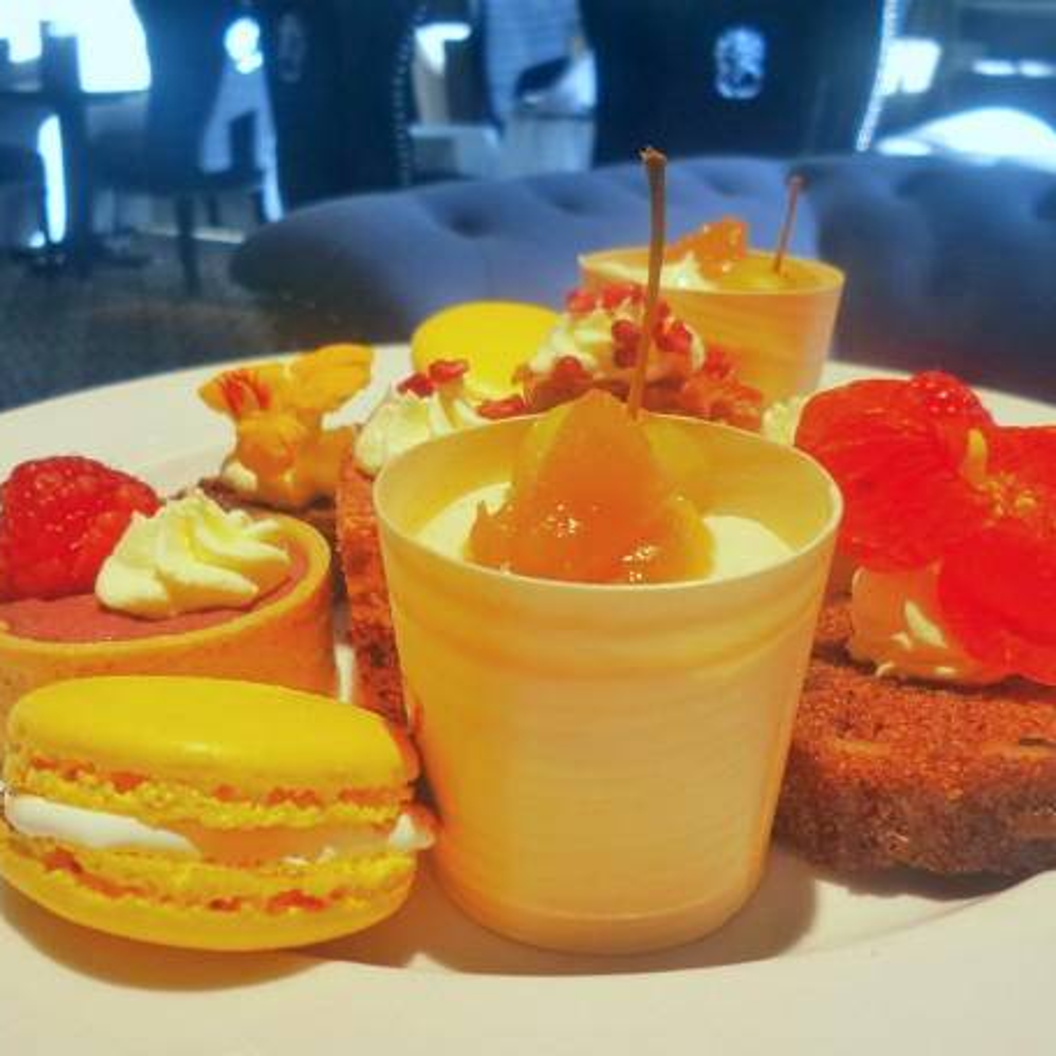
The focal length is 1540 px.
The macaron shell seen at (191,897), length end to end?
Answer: roughly 1.6 in
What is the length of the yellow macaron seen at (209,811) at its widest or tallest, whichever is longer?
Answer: roughly 1.7 in
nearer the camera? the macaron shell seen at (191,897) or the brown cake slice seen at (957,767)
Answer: the macaron shell
